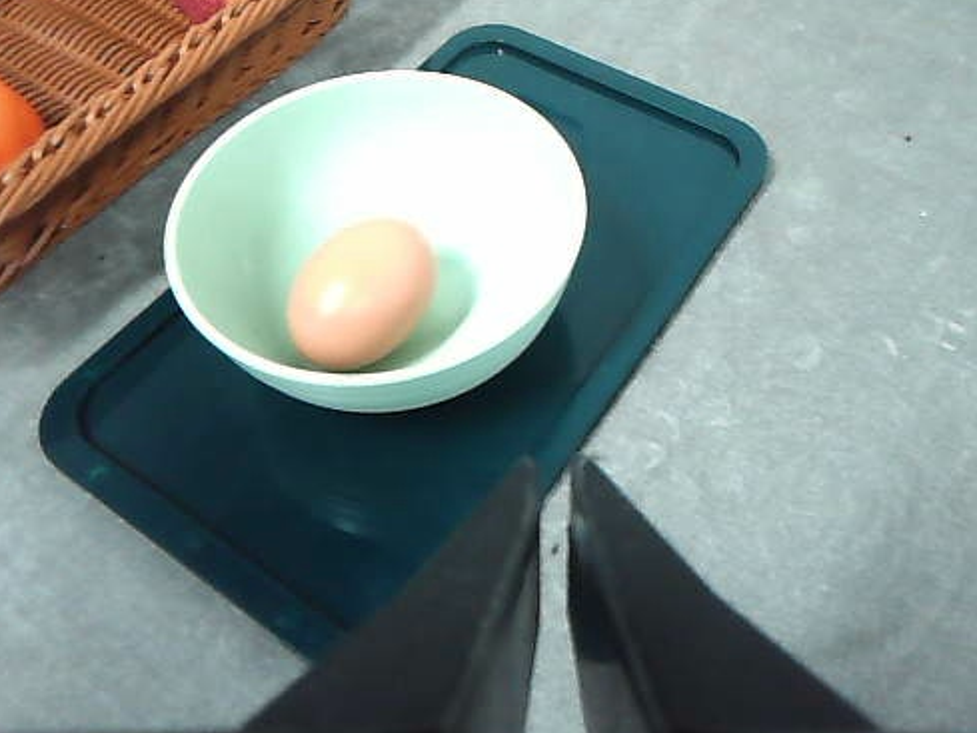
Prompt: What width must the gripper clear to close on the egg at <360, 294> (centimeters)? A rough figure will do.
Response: approximately 6 cm

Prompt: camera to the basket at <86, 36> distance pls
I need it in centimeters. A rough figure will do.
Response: approximately 43 cm

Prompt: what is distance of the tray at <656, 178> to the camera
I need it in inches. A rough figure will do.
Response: approximately 15 in

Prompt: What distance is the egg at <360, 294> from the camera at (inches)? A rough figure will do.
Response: approximately 12 in

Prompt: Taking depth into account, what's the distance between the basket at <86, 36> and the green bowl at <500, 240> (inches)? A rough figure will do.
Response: approximately 10 in

